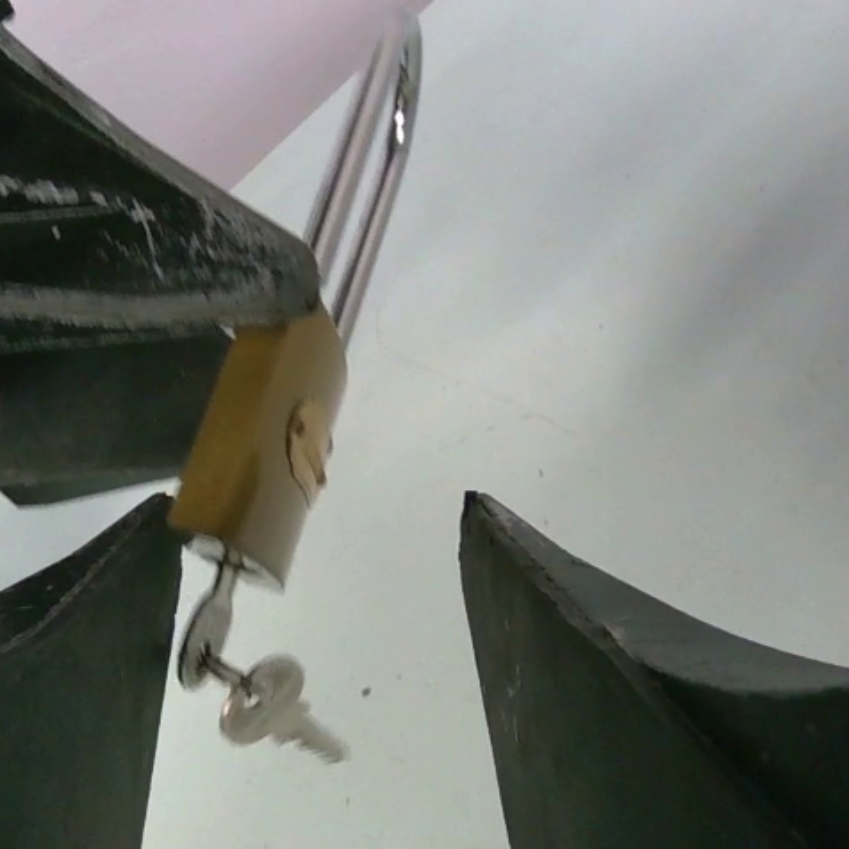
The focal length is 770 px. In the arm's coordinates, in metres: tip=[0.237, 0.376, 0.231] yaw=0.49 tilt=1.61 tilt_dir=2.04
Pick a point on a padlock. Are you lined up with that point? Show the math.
Padlock: at (255, 466)
Where the gripper would land if lowered vertically: (319, 512)
Offset right in the picture ≈ 0.005 m, after correcting for the viewing angle (in raw pixels, the point is left of the landing spot)
Offset up in the picture ≈ -0.014 m, after correcting for the viewing angle (in raw pixels, the point is above the landing spot)
Picture right, in the arm's axes = (cos(yaw), sin(yaw)) = (cos(0.49), sin(0.49)) = (0.882, 0.471)
Picture up, in the arm's axes = (-sin(yaw), cos(yaw)) = (-0.471, 0.882)
Move = offset right × picture right + offset up × picture up = 0.005 × (0.882, 0.471) + (-0.014) × (-0.471, 0.882) = (0.011, -0.010) m
New position = tip + move = (0.237, 0.376) + (0.011, -0.010) = (0.248, 0.366) m
Length of the move = √(0.011² + (-0.010)²) = 0.015 m
Lined up (within 0.02 m)? 0.015 < 0.02, so yes
